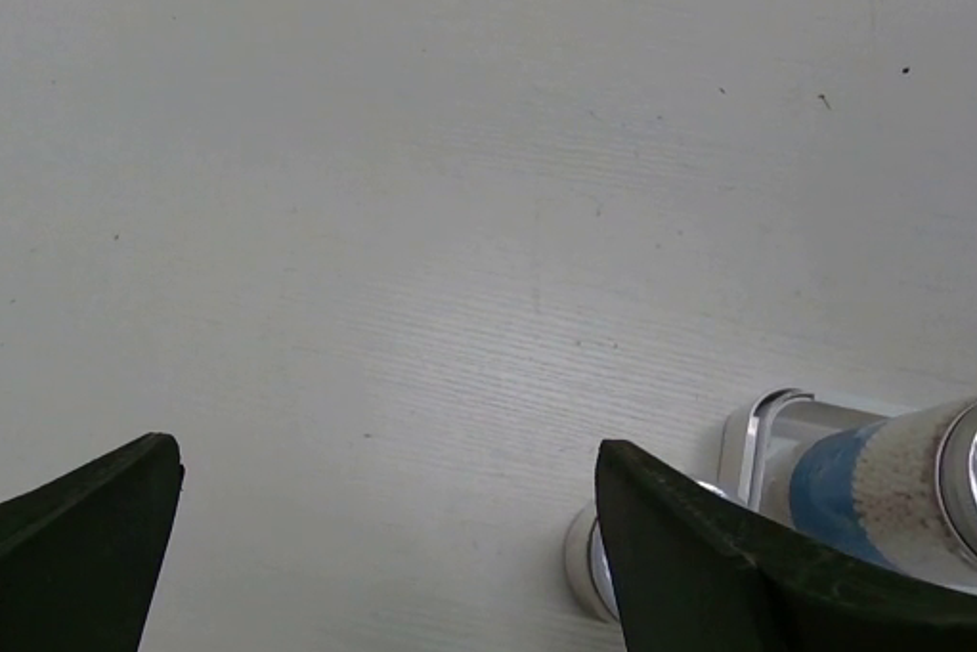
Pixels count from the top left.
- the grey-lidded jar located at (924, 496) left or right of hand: right
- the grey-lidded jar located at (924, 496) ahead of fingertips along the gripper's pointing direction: 30 millimeters
